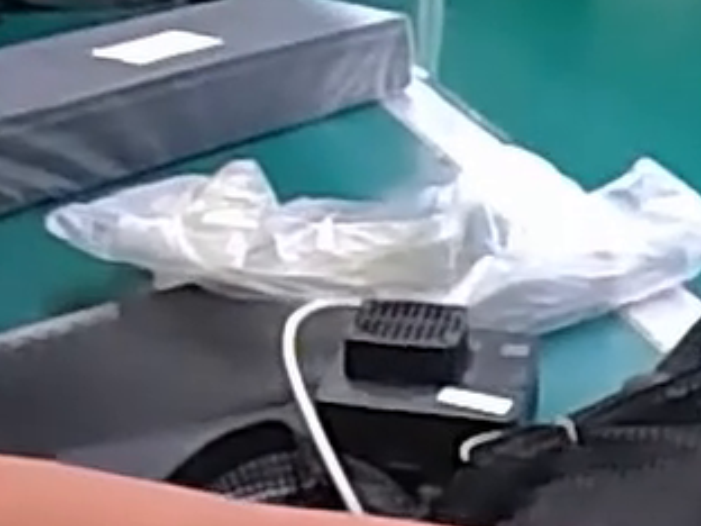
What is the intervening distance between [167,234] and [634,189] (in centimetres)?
21.8

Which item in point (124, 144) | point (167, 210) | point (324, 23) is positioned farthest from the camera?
point (324, 23)

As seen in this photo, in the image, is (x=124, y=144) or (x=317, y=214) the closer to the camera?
(x=317, y=214)

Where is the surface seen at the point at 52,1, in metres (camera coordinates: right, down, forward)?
(-0.257, -0.225, 1.411)

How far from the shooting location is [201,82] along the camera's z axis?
988 millimetres

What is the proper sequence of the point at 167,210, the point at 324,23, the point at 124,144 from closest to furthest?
the point at 167,210, the point at 124,144, the point at 324,23

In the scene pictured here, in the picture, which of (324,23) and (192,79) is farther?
(324,23)

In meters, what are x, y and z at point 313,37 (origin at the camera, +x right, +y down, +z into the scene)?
(-0.024, -0.148, 1.065)

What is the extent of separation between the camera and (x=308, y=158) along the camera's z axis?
1035 millimetres

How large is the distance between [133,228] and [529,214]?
193 mm

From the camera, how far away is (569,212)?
78.4 centimetres

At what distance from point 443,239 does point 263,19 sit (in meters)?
0.358

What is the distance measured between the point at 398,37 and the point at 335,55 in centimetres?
6.3

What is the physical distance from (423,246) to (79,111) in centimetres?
26.2

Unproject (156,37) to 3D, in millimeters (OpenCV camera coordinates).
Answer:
(-127, -148, 1068)

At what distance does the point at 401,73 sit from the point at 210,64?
6.24 inches

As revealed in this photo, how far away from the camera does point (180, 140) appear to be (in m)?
0.972

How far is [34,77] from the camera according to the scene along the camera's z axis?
98.0cm

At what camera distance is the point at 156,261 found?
738 millimetres

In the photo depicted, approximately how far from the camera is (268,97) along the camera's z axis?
102.3cm

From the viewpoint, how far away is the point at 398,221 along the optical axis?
795mm

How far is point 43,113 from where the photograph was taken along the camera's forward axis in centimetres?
92.9
